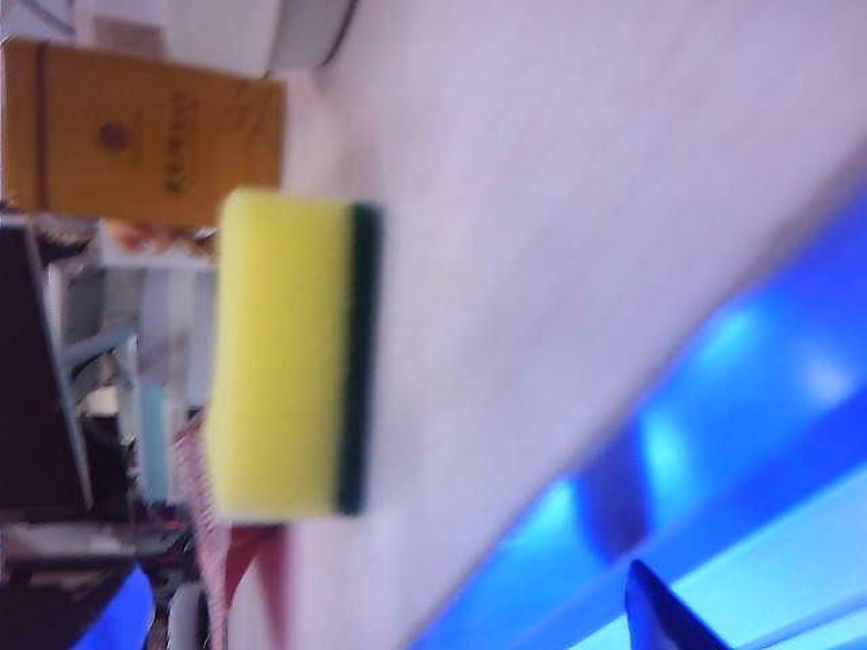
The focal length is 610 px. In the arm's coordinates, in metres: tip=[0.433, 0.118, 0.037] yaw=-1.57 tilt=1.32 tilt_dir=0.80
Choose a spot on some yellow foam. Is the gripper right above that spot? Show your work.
Yellow foam: pixel (275, 412)
Spot straight below the gripper: (434, 560)
Offset right in the image ≈ -0.041 m
Offset up in the image ≈ 0.025 m
Image right, in the arm's axes = (cos(yaw), sin(yaw)) = (cos(-1.57), sin(-1.57)) = (0.001, -1.000)
Image up, in the arm's axes = (-sin(yaw), cos(yaw)) = (1.000, 0.001)
Move = offset right × image right + offset up × image up = -0.041 × (0.001, -1.000) + 0.025 × (1.000, 0.001) = (0.025, 0.041) m
New position = tip + move = (0.433, 0.118) + (0.025, 0.041) = (0.458, 0.159) m
Distance to move = √(0.025² + 0.041²) = 0.048 m
Lined up (within 0.02 m)? 0.048 ≥ 0.02, so no
